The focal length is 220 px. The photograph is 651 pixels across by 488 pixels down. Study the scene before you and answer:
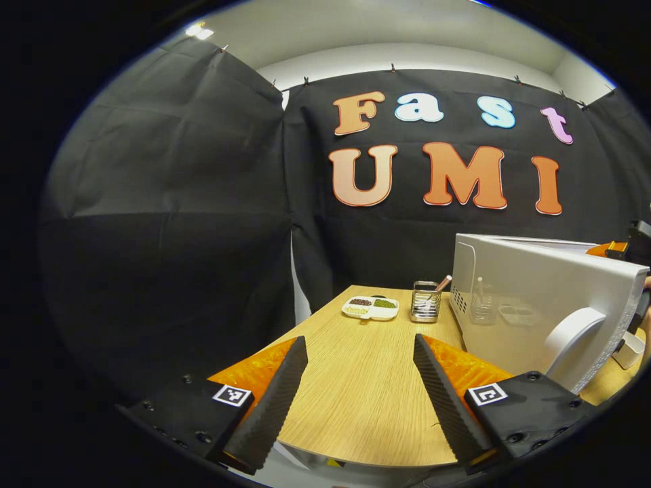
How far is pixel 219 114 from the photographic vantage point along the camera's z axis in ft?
2.153

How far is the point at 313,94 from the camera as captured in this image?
1033mm

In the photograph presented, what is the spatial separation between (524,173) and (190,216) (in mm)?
1283

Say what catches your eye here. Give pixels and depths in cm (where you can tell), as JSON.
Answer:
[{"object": "wire utensil holder", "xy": [425, 302]}, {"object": "white microwave oven", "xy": [520, 285]}, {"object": "curved handle", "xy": [567, 339]}, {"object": "wooden worktop", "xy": [364, 400], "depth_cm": 23.3}]

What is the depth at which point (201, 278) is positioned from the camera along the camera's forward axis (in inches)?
24.38

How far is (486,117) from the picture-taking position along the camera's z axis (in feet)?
2.073

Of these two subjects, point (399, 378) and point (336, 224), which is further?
point (336, 224)

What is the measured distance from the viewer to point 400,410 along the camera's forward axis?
7.86 inches

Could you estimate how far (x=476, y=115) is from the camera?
0.656 metres

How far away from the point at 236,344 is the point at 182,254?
0.434 m

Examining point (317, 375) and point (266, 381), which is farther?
point (317, 375)

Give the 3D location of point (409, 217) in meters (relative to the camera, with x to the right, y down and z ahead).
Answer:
(0.353, -0.131, 0.858)

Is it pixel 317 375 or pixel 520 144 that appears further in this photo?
pixel 520 144

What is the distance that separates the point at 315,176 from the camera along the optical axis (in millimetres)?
1066

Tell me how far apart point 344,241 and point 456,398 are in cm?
96.2

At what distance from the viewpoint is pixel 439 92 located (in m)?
0.734

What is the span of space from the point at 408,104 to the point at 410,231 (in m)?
0.736

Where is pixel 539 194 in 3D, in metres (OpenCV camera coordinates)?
(0.890, -0.255, 0.557)
